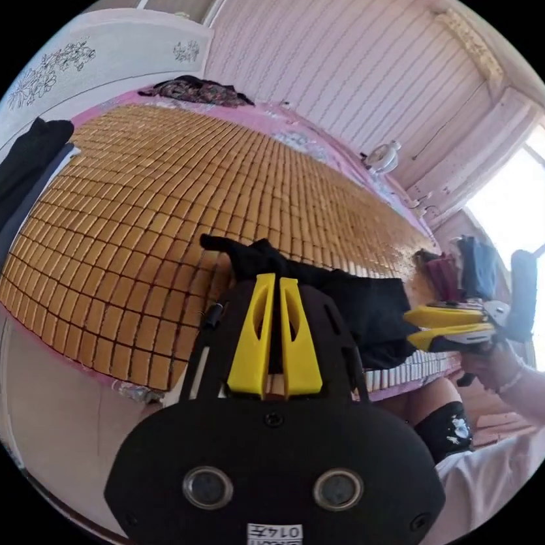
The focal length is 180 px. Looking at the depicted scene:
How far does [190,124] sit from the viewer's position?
475mm

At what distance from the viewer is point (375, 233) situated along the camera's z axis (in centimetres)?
56.6

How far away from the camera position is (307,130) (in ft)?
3.373

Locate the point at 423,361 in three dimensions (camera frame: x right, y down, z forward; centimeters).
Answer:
(39.6, 23.4, 34.6)

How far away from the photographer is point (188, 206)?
0.287 metres

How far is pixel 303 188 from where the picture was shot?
0.497 meters

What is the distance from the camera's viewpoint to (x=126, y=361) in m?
0.152

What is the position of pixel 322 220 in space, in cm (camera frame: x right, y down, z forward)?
(12.6, -13.4, 44.7)

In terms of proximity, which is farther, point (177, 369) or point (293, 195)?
point (293, 195)

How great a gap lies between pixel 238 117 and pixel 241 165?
1.683ft

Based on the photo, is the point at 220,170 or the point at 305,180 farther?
the point at 305,180

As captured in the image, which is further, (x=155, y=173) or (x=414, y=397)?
(x=414, y=397)

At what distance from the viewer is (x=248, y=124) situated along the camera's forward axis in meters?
0.645

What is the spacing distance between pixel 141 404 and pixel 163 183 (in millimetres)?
365

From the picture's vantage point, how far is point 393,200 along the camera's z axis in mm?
979

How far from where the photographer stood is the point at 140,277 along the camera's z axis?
0.202 metres

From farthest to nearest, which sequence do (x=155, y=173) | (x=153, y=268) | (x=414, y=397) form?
(x=414, y=397), (x=155, y=173), (x=153, y=268)

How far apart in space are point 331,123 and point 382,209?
1297mm

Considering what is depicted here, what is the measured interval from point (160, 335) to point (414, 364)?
51.2 centimetres

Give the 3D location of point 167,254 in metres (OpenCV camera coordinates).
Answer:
(-0.147, -0.025, 0.233)

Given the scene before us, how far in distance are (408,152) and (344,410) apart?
94.39 inches

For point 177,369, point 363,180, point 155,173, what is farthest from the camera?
point 363,180

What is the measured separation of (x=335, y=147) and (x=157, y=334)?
4.456 ft
